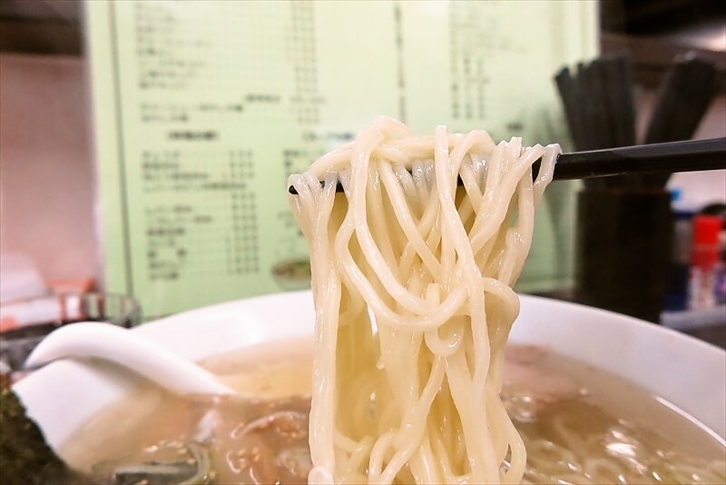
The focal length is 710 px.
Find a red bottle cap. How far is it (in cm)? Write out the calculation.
Position in the image: (706, 240)
Opposite edges: (703, 267), (708, 215)
Size in the image = √((708 − 703)² + (267 − 215)²) = 52 px
Physical size ≈ 4.2 cm
Distance from the camera = focal length × physical size / size in the image = 710 × 4.2 / 52 = 57.3 cm
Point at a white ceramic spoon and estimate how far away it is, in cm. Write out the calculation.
Position in the image: (127, 356)
Opposite edges: (47, 336), (236, 392)
Size in the image = √((236 − 47)² + (392 − 336)²) = 197 px
Physical size ≈ 10.7 cm
Distance from the camera = focal length × physical size / size in the image = 710 × 10.7 / 197 = 38.6 cm
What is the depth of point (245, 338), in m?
0.461
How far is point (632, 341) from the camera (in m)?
0.399
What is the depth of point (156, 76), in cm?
47.8
